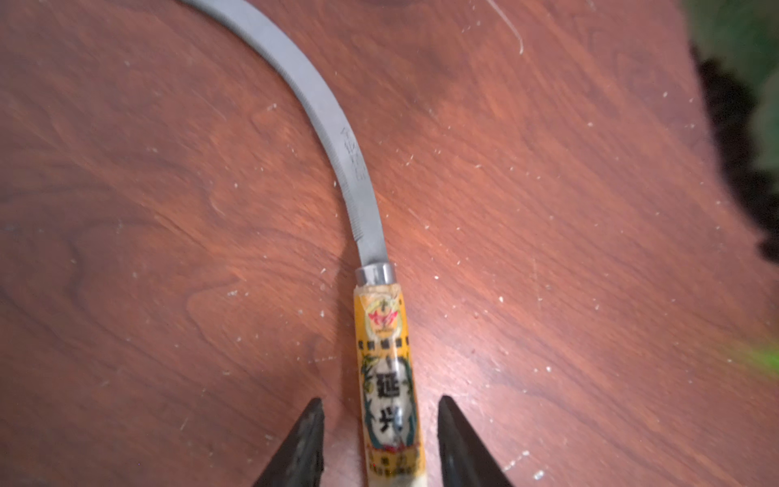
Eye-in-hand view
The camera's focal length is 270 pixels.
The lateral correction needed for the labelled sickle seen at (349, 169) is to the left.
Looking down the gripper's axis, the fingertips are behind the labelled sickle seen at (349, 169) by 6 centimetres.
